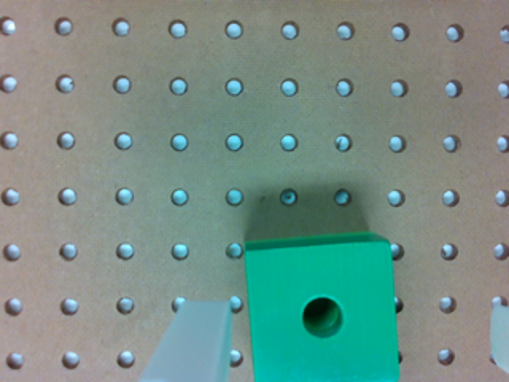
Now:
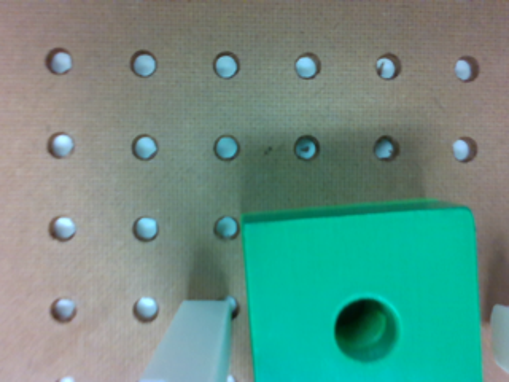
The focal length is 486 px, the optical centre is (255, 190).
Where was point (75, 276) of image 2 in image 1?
[133, 283]
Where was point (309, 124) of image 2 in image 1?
[290, 181]
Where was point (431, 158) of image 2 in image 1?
[373, 204]
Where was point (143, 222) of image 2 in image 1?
[178, 246]
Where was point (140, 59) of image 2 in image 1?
[177, 138]
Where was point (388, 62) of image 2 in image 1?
[344, 139]
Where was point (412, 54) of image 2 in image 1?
[360, 134]
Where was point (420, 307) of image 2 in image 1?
[356, 305]
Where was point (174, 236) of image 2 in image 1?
[199, 256]
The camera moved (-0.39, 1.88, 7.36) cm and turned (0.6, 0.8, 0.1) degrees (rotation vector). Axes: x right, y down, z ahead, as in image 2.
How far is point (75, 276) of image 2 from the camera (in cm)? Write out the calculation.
In image 1: (133, 283)
Lens distortion: small
Without the rotation = (133, 283) rotated by (-0.6, -0.8, -0.1) degrees = (126, 289)
Parallax in x = 126 - 75 = 51 px
Pixels from centre = 126 - 255 = -129 px
Depth = (focal length * move right - pixels from centre * move ahead) / parallax = (486 * (-0.39) - (-129) * 7.36) / 51 = (-189.54 - (-949.44)) / 51 = 759.9 / 51 = 14.9 cm
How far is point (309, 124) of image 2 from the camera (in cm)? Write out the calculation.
In image 1: (290, 181)
Lens distortion: small
Without the rotation = (290, 181) rotated by (-0.6, -0.8, -0.1) degrees = (283, 186)
Parallax in y = 186 - 124 = 62 px
Pixels from centre = 186 - 190 = -4 px
Depth = (focal length * move down - pixels from centre * move ahead) / parallax = (486 * 1.88 - (-4) * 7.36) / 62 = (913.68 - (-29.44)) / 62 = 943.12 / 62 = 15.2 cm
